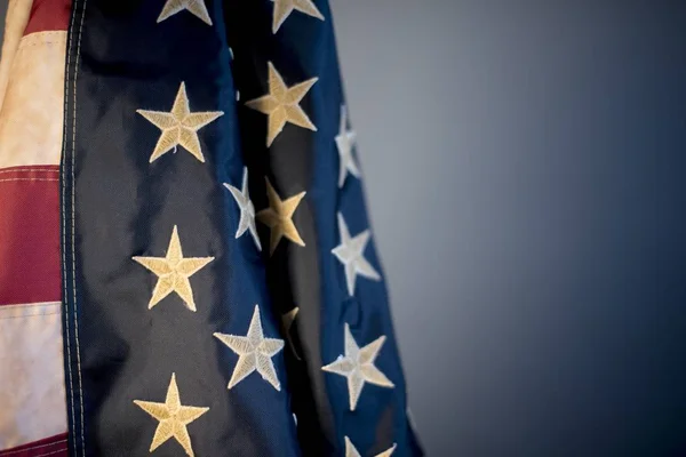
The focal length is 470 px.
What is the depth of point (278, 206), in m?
0.281
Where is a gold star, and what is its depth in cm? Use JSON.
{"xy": [174, 272], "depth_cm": 23.6}
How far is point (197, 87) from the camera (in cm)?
24.7
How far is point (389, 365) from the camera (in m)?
0.295
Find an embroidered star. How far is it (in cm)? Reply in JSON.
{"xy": [359, 366], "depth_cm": 28.5}
